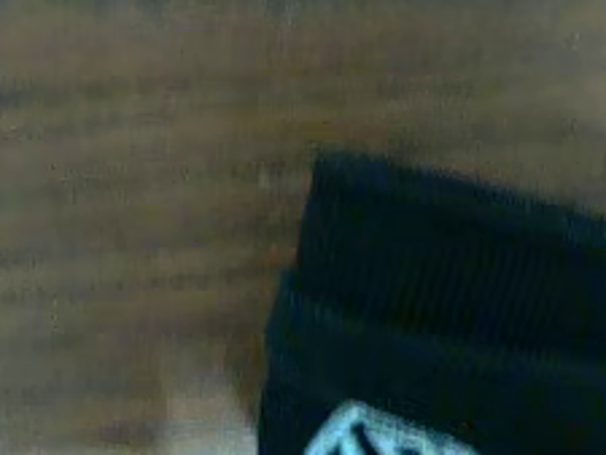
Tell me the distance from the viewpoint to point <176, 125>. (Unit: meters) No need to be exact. 0.11
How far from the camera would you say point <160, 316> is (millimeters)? 109
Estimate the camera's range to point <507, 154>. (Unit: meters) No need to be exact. 0.11
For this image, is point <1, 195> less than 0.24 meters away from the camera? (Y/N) Y.
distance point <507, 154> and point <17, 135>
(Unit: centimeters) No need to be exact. 6
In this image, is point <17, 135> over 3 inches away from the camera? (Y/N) Y.
